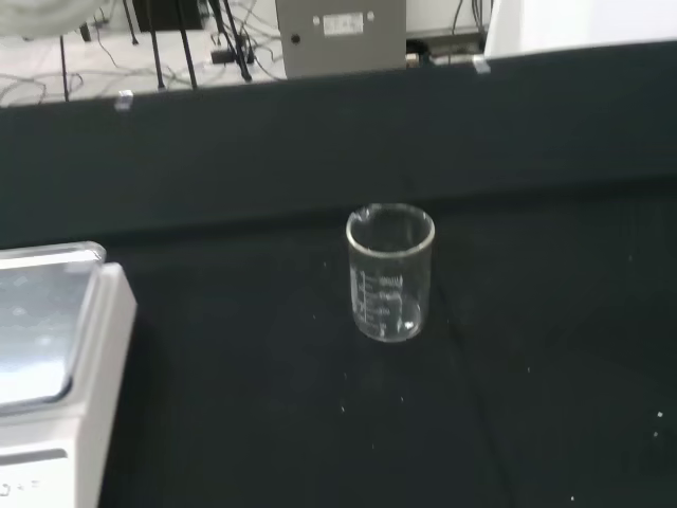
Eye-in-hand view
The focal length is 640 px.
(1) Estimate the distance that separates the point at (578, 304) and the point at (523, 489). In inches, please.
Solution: The point at (578, 304) and the point at (523, 489) are 7.4 in apart.
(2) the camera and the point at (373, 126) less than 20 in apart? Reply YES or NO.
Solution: NO.
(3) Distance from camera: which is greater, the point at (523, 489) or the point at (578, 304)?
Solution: Between the point at (523, 489) and the point at (578, 304), the one lying at greater depth is the point at (578, 304).
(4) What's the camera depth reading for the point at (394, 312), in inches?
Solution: The estimated depth of the point at (394, 312) from the camera is 20.1 in.
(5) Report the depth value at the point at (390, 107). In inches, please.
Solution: Measured from the camera, the point at (390, 107) is 32.9 in away.
